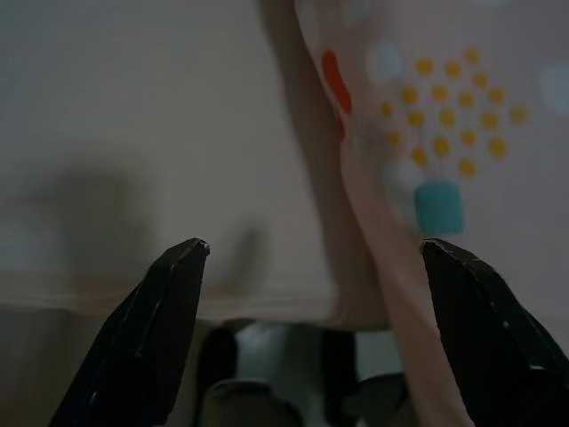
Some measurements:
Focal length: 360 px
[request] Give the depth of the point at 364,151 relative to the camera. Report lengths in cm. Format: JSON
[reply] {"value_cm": 19.6}
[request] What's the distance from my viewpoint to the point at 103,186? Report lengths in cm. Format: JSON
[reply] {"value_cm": 22.3}
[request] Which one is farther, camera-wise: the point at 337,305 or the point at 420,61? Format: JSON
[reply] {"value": "point at 337,305"}
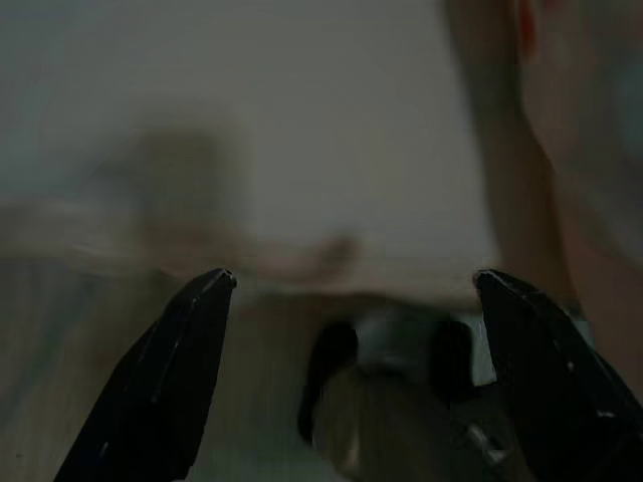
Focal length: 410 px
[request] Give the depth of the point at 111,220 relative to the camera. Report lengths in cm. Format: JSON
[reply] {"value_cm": 20.7}
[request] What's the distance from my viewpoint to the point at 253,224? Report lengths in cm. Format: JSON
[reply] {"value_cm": 20.3}
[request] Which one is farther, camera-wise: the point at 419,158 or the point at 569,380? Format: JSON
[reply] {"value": "point at 419,158"}
